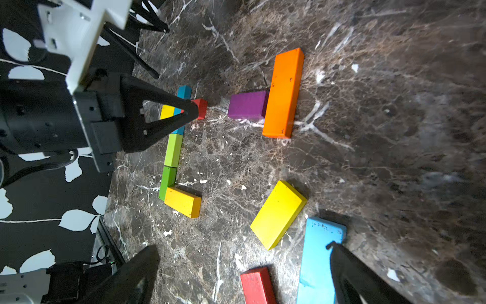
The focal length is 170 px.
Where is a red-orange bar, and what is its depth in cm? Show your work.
Position in the image: (256, 285)
Edge pixels: (243, 291), (272, 284)
Size in pixels = √((272 − 243)² + (291 − 284)²) = 30 px
True size ≈ 3.3 cm
Distance from the camera = focal length × true size / size in pixels = 170 × 3.3 / 30 = 18.7 cm
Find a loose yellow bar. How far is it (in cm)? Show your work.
Position in the image: (279, 213)
Edge pixels: (259, 239), (294, 189)
Size in pixels = √((294 − 259)² + (239 − 189)²) = 61 px
True size ≈ 6.3 cm
Distance from the camera = focal length × true size / size in pixels = 170 × 6.3 / 61 = 17.6 cm
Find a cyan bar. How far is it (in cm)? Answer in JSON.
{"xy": [318, 260], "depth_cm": 14.0}
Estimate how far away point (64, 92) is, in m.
0.139
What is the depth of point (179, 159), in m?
0.333
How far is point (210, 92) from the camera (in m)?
0.299
